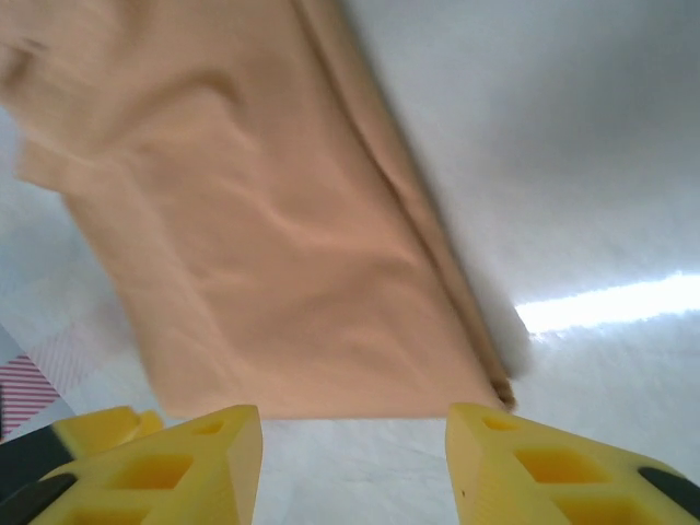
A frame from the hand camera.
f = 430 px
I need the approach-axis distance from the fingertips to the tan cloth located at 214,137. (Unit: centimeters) 10.1 centimeters in the pointing direction.
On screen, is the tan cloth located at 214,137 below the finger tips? No.
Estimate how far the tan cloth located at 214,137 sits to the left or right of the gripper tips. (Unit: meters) Around 0.052 meters left.
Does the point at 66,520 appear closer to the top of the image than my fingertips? No.
